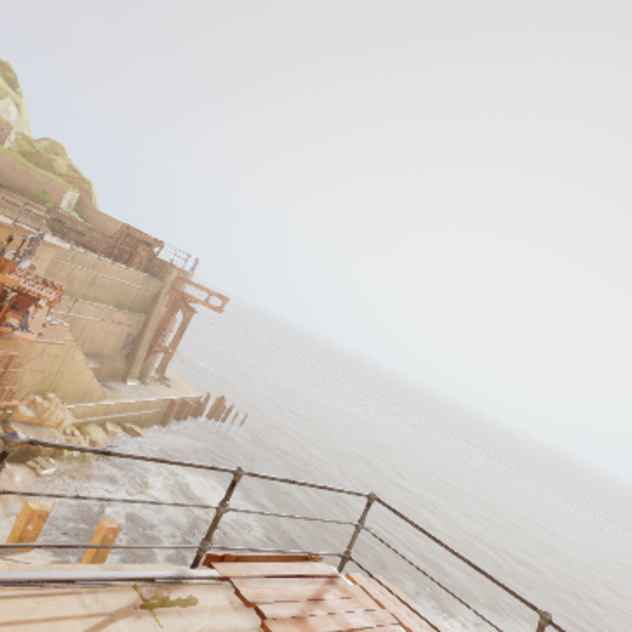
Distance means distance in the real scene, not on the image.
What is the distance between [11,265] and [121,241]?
21320 mm

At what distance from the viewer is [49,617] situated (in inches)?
160

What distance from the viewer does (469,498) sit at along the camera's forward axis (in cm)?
6054

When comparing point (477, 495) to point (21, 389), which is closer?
point (21, 389)

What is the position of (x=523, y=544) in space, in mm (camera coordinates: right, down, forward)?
(19024, 20457, 49982)

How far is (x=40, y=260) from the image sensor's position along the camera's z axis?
893 inches

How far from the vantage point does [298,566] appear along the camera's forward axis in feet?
20.7

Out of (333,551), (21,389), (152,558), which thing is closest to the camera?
(152,558)

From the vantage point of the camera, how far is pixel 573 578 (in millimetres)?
45349

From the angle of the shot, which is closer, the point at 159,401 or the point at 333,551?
the point at 333,551

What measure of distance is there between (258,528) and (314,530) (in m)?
4.83

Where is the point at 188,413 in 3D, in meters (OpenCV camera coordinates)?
(-7.64, 5.95, 36.59)

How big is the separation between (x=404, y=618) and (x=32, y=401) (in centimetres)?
1964

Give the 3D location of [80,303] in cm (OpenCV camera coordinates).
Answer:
(-1054, -69, 2703)

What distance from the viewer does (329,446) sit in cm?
5473

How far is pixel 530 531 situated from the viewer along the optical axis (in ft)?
188

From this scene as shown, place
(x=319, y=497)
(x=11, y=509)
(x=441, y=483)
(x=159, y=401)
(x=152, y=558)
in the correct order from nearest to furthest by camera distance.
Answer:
(x=11, y=509) < (x=152, y=558) < (x=159, y=401) < (x=319, y=497) < (x=441, y=483)

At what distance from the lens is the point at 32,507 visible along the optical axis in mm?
12634

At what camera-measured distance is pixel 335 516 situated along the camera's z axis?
34.4m

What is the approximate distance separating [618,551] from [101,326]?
73.1 metres

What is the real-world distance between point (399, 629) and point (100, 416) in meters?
24.0

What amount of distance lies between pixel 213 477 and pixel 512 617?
18.0 metres

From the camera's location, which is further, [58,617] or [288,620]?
[288,620]
